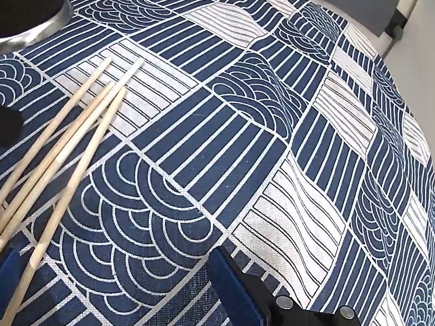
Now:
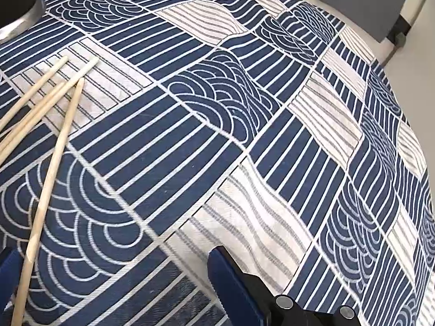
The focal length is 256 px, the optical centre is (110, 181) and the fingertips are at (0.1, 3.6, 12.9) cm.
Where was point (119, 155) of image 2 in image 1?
[181, 153]
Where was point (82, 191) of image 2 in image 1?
[151, 190]
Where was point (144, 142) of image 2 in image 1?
[202, 141]
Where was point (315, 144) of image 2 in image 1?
[338, 137]
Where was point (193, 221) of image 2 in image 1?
[254, 211]
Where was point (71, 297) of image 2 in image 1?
[150, 297]
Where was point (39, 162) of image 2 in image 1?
[102, 163]
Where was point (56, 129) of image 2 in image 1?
[115, 129]
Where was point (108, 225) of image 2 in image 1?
[181, 221]
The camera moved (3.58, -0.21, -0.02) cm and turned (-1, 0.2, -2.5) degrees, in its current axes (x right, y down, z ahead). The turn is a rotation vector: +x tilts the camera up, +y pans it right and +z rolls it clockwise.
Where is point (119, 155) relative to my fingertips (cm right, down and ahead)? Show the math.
In image 1: (181, 153)
Lens distortion: small
Without the rotation = (181, 153) rotated by (1, -0.2, 2.5) degrees = (181, 152)
Disparity in x = 181 - 119 = 62 px
Pixels from centre = 181 - 110 = 71 px
Depth = (focal length × move right - pixels from centre × move ahead) / disparity = (256 × 3.58 - 71 × (-0.02)) / 62 = (916.48 - (-1.42)) / 62 = 917.9 / 62 = 14.8 cm
Right of the camera = (x - centre x) × depth / focal length = (119 - 110) × 14.8 / 256 = 0.5 cm
Down from the camera = (y - centre y) × depth / focal length = (155 - 181) × 14.8 / 256 = -1.5 cm
Offset = (right, down, depth) - fingertips = (0.5, -1.5, 14.8) - (0.1, 3.6, 12.9) = (0.4, -5.1, 1.9) cm
Between the fingers? no
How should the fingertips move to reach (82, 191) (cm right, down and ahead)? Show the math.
In image 1: (151, 190)
Lens distortion: small
Without the rotation = (151, 190) rotated by (1, -0.2, 2.5) degrees = (150, 187)
Disparity in x = 150 - 82 = 68 px
Pixels from centre = 150 - 110 = 40 px
Depth = (focal length × move right - pixels from centre × move ahead) / disparity = (256 × 3.58 - 40 × (-0.02)) / 68 = (916.48 - (-0.8)) / 68 = 917.28 / 68 = 13.5 cm
Right of the camera = (x - centre x) × depth / focal length = (82 - 110) × 13.5 / 256 = -1.5 cm
Down from the camera = (y - centre y) × depth / focal length = (191 - 181) × 13.5 / 256 = 0.5 cm
Offset = (right, down, depth) - fingertips = (-1.5, 0.5, 13.5) - (0.1, 3.6, 12.9) = (-1.6, -3.1, 0.6) cm
Between the fingers? no
